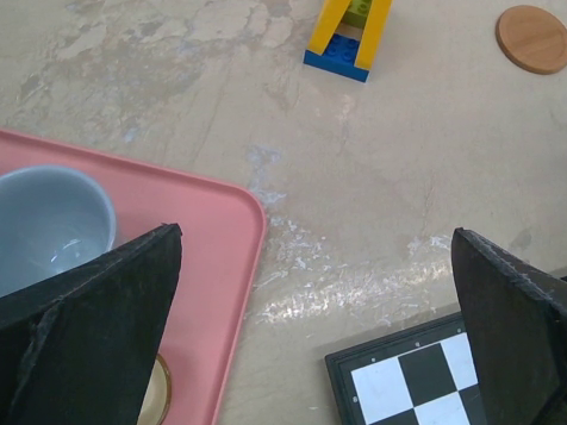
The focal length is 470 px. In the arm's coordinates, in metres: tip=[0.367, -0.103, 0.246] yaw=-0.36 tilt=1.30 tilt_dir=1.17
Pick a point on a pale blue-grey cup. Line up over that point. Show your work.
Pale blue-grey cup: at (36, 223)
Where the gripper would land: (284, 326)
Error right in the image ≈ -0.169 m
Error up in the image ≈ 0.055 m
Image right, in the arm's axes = (cos(yaw), sin(yaw)) = (cos(-0.36), sin(-0.36)) = (0.936, -0.352)
Image up, in the arm's axes = (-sin(yaw), cos(yaw)) = (0.352, 0.936)
Move = error right * image right + error up * image up = -0.169 * (0.936, -0.352) + 0.055 * (0.352, 0.936) = (-0.139, 0.111) m
Goal = tip + move = (0.367, -0.103) + (-0.139, 0.111) = (0.228, 0.008) m
Length of the move = sqrt((-0.139)^2 + 0.111^2) = 0.178 m
Lined up to begin with (within 0.02 m)? 0.178 >= 0.02, so no
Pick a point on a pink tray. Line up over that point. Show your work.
Pink tray: at (220, 218)
Where the gripper would land: (284, 326)
Error right in the image ≈ -0.055 m
Error up in the image ≈ 0.082 m
Image right, in the arm's axes = (cos(yaw), sin(yaw)) = (cos(-0.36), sin(-0.36)) = (0.936, -0.352)
Image up, in the arm's axes = (-sin(yaw), cos(yaw)) = (0.352, 0.936)
Move = error right * image right + error up * image up = -0.055 * (0.936, -0.352) + 0.082 * (0.352, 0.936) = (-0.023, 0.096) m
Goal = tip + move = (0.367, -0.103) + (-0.023, 0.096) = (0.344, -0.007) m
Length of the move = sqrt((-0.023)^2 + 0.096^2) = 0.099 m
Lined up to begin with (within 0.02 m)? 0.099 >= 0.02, so no
